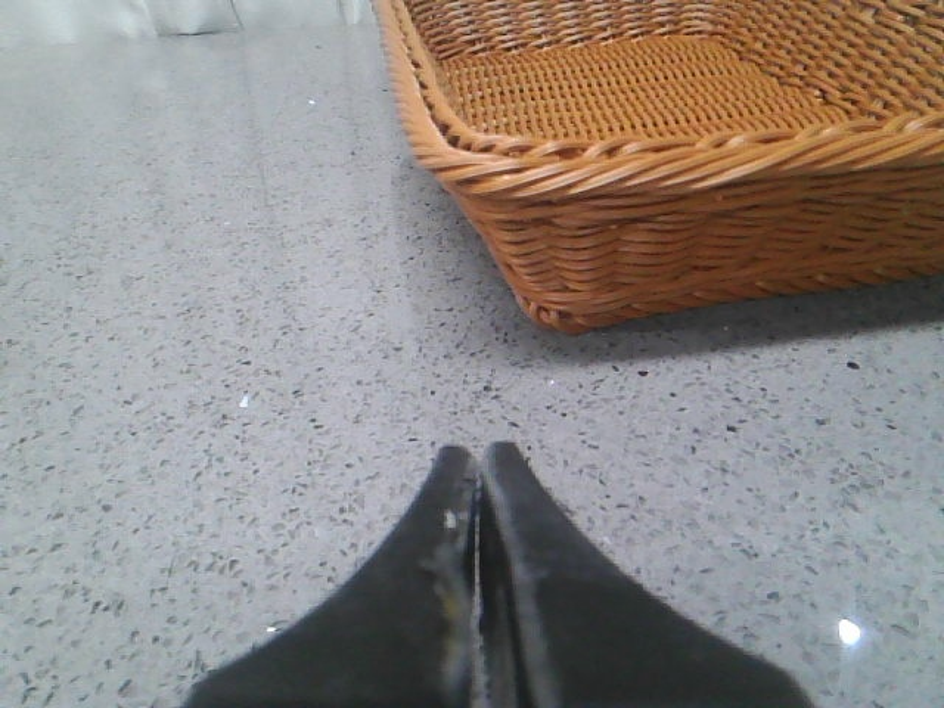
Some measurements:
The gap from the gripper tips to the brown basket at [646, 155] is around 96 mm.
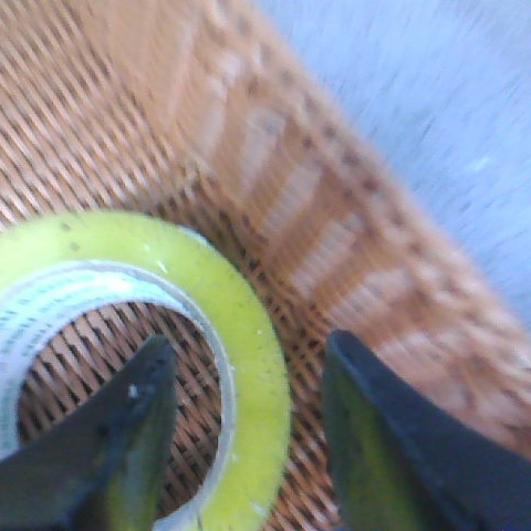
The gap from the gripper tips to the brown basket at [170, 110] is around 135 mm.
